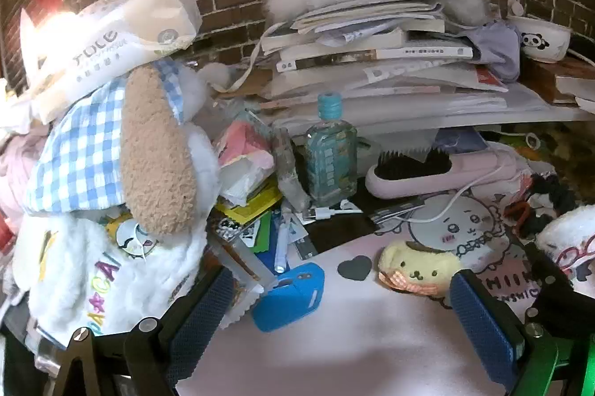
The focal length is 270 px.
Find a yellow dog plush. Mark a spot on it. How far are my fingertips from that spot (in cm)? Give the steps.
Where the fingertips would meet: at (338, 264), depth: about 13.1 cm
Yellow dog plush: at (416, 268), depth: about 19.3 cm
Ahead = object depth - fingertip depth = 19.3 - 13.1 = 6.2 cm
Right of the fingertips: about 5.8 cm
Down from the fingertips: about 2.1 cm
Total distance = sqrt(ahead^2 + right^2 + down^2) = sqrt(6.2^2 + 5.8^2 + 2.1^2) = 8.7 cm
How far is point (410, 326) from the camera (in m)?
0.179
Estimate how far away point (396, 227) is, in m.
0.258
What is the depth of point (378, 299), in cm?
20.0
